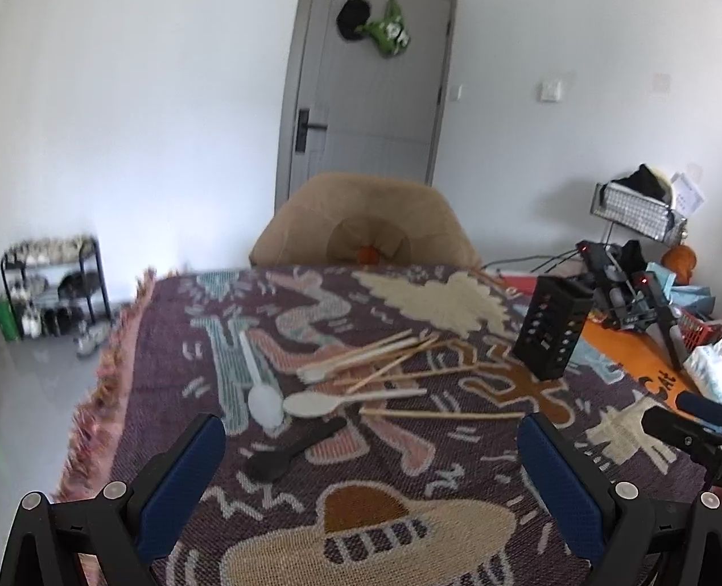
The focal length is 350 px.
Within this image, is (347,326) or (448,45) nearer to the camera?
(347,326)

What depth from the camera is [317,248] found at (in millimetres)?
856

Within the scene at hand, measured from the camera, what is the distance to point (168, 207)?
1.558 metres

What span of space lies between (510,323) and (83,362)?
68.65 inches

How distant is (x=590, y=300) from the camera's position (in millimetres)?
361

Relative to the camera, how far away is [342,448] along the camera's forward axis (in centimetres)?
28.5

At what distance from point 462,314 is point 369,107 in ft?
4.907

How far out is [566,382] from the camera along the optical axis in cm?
40.2

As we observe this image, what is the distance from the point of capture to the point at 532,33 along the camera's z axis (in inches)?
40.33

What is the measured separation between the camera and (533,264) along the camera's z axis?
1212 millimetres

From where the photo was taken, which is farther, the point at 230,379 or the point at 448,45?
the point at 448,45

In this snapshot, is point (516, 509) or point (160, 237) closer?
point (516, 509)

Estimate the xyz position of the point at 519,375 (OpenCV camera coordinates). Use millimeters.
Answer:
(204, 105, 410)

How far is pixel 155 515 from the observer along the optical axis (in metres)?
0.059

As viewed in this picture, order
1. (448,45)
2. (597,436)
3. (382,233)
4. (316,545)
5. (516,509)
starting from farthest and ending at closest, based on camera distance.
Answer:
(448,45) → (382,233) → (597,436) → (516,509) → (316,545)

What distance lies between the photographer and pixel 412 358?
42.3cm

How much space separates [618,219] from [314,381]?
2.782 feet

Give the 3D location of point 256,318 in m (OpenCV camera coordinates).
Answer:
(-0.145, 0.034, 0.470)

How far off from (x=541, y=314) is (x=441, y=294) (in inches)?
8.85

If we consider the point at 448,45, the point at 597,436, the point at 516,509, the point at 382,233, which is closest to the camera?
the point at 516,509

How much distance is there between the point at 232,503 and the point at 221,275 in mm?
438

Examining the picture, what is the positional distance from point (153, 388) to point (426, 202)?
756 millimetres

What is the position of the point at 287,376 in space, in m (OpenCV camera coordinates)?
(-0.080, 0.090, 0.367)
